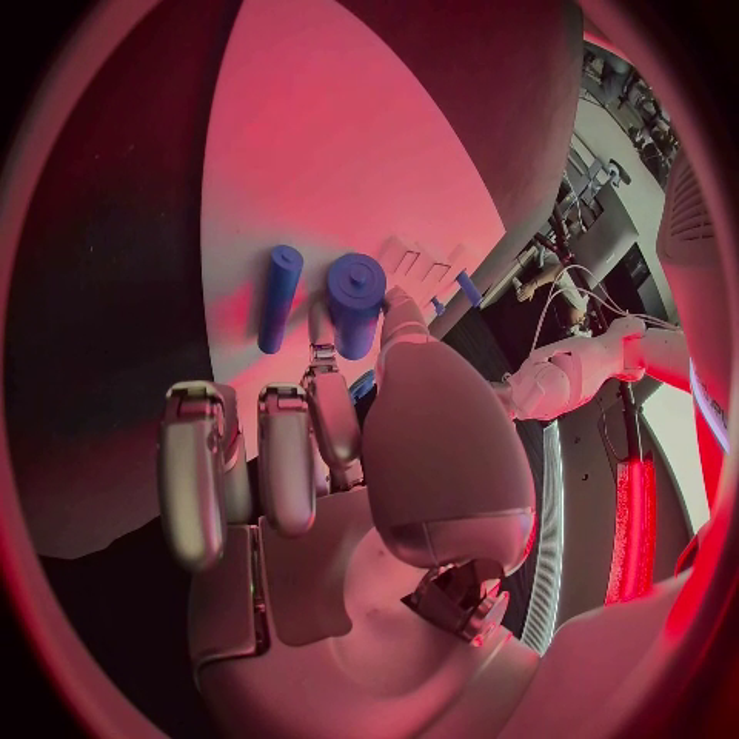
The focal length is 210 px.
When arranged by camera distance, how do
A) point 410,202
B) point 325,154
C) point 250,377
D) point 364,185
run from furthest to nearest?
point 250,377 → point 410,202 → point 364,185 → point 325,154

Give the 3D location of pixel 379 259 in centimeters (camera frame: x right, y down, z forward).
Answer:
(1.1, -6.2, 13.8)

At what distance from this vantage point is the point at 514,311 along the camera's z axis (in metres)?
2.10

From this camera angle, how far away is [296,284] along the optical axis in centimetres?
8.6

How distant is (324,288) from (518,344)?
2817 millimetres

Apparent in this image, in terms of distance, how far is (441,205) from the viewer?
5.14 inches

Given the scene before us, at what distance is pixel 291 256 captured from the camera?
0.266 ft

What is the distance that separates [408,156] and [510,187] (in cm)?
18.8

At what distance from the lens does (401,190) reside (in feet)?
0.33

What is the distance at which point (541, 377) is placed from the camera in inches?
11.49

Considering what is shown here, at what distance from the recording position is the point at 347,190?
0.08m

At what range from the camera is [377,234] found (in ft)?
0.39

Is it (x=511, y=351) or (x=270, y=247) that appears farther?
(x=511, y=351)

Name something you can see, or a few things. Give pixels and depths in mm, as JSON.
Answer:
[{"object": "cylinder", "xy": [356, 294], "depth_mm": 113}]

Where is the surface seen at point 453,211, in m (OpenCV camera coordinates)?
(0.075, -0.105, 0.146)

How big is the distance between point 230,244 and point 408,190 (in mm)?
97

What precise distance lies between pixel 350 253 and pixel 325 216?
3.1 centimetres

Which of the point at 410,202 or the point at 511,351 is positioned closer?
the point at 410,202
